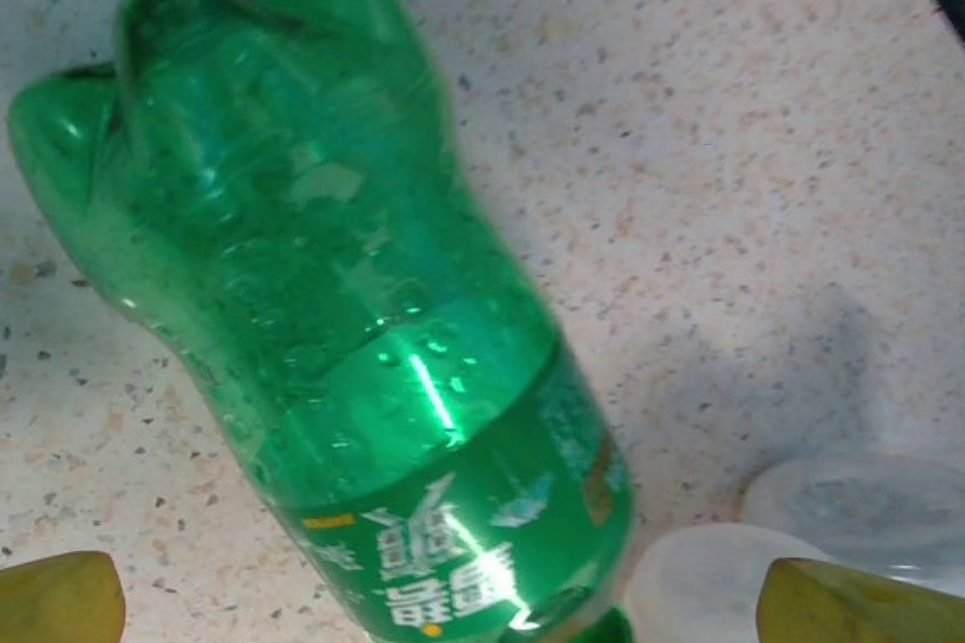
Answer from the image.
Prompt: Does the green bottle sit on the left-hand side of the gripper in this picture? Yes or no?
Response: Yes.

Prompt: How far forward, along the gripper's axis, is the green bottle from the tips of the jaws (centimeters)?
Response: 1.0

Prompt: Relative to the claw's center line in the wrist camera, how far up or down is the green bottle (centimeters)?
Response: up by 3.1

